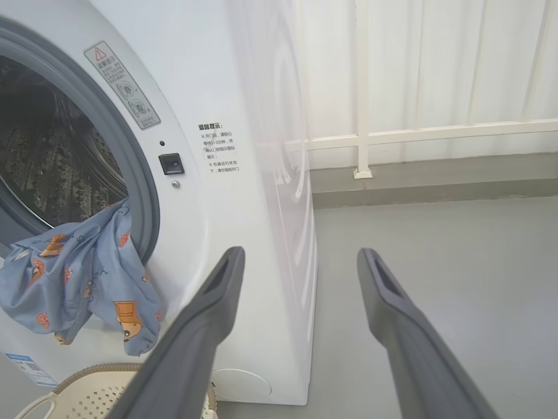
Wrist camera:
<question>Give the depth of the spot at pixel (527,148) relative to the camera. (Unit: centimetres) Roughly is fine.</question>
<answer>98 cm</answer>
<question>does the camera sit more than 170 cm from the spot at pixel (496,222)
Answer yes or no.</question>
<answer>no</answer>
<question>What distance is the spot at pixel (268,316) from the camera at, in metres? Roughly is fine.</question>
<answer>0.36 m</answer>
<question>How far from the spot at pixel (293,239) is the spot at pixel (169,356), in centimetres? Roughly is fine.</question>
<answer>34 cm</answer>
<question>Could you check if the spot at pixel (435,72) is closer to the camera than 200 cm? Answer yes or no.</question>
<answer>yes</answer>
